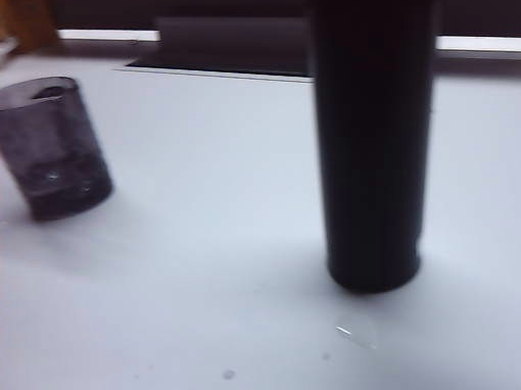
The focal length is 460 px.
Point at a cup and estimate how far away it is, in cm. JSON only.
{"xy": [53, 147], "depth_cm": 37.0}
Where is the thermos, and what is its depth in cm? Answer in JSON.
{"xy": [372, 143], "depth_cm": 23.4}
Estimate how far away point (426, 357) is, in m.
0.25
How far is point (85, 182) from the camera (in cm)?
39.9
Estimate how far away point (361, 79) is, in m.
0.21
